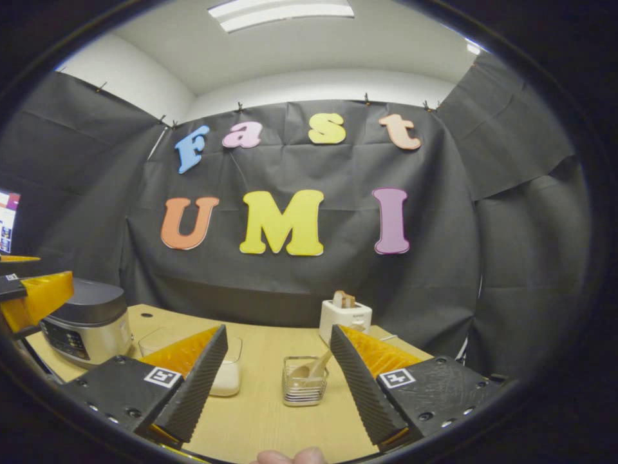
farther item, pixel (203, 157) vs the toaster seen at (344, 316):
pixel (203, 157)
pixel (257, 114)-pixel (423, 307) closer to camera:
pixel (423, 307)
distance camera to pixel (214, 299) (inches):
32
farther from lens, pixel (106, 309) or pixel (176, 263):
pixel (176, 263)
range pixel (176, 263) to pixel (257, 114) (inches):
45
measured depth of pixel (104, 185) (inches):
29
